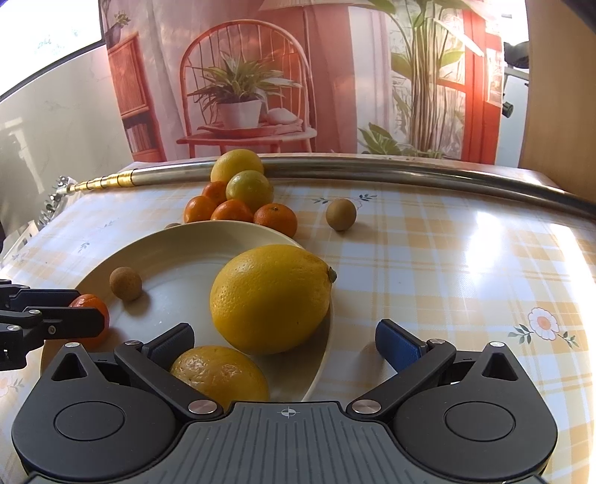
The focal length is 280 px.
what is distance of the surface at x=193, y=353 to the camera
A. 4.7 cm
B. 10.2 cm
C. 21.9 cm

B. 10.2 cm

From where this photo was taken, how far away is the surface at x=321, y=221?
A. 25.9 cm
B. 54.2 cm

A. 25.9 cm

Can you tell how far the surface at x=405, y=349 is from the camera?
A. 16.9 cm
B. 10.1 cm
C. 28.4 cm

B. 10.1 cm

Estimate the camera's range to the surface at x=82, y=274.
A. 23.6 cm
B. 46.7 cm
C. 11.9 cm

A. 23.6 cm

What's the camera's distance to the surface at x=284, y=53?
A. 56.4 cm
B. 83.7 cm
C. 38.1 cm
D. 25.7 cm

A. 56.4 cm

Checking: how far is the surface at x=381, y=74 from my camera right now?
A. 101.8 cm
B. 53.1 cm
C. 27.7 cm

B. 53.1 cm

